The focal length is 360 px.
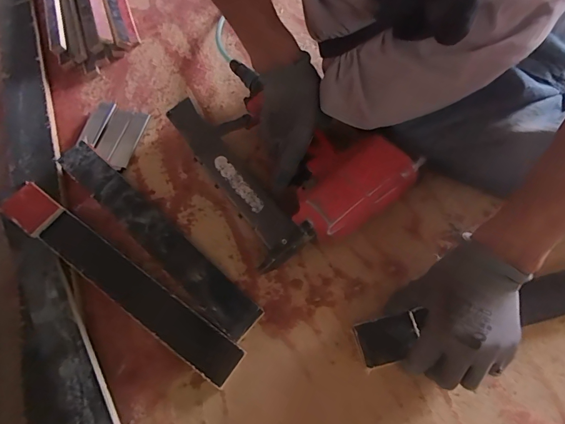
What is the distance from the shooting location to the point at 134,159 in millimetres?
554

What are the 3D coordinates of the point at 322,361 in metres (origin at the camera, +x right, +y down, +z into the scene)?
(0.045, 0.169, 0.408)

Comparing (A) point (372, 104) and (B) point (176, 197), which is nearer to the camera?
(A) point (372, 104)

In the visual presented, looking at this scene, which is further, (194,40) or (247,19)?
(194,40)

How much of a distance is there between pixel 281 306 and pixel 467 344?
0.21 m

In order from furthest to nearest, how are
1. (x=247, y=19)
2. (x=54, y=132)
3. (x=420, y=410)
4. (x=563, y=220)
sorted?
(x=54, y=132) > (x=247, y=19) > (x=420, y=410) > (x=563, y=220)

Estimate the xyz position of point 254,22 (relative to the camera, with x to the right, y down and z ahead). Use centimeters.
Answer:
(-3.3, -22.0, 41.8)

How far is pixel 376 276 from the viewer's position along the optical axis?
444 mm

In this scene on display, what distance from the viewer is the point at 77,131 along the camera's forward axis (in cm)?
59.3

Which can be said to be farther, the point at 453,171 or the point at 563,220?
the point at 453,171

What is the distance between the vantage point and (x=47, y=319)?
428 millimetres

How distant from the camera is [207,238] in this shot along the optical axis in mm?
490

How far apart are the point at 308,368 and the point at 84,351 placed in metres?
0.25

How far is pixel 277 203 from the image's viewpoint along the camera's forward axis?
0.46 metres

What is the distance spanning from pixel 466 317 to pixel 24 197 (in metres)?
0.55

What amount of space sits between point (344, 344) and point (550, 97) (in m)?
0.38

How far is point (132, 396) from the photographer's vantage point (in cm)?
40.9

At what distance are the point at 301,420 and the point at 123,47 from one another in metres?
0.65

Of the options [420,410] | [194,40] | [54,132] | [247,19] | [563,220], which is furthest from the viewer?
[194,40]

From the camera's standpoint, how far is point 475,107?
0.40 m

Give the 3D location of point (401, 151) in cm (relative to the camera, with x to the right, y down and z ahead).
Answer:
(14.1, -7.2, 42.2)

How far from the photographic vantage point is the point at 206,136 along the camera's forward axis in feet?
1.74

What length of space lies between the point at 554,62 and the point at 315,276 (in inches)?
15.18
